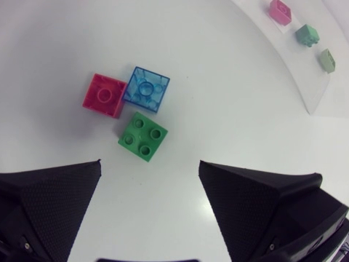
[request] Can you estimate how far the red brick at (104,94) is from the surface at (40,108)? Round it. Tell me briefly.
[reply] Roughly 9cm.
[request] Can you estimate how far the blue brick at (147,89) is from the green brick at (143,136)? Round it. Tell me briefly.
[reply] Roughly 4cm.
[request] Can you estimate how far the surface at (178,150) is from the surface at (111,227)? Round it. Tell me briefly.
[reply] Roughly 11cm.
[request] Can you estimate how far the surface at (46,112) is from the surface at (152,42)? Round it. Tell me briefly.
[reply] Roughly 14cm.
[request] Can you estimate how far the surface at (43,124) is from the surface at (147,47)? Round it. Tell me briefly.
[reply] Roughly 14cm.
[request] Tell me how far into the scene the green brick at (143,136) sits, measured from the camera. Round it. Tell me briefly.
[reply] 13cm.
[request] Quick one: depth of the surface at (178,150)? Round it. Tell me briefly.
[reply] It's about 16cm away.
[request] Depth estimate for the red brick at (104,94), please. Round it. Tell me briefly.
[reply] It's 13cm away.
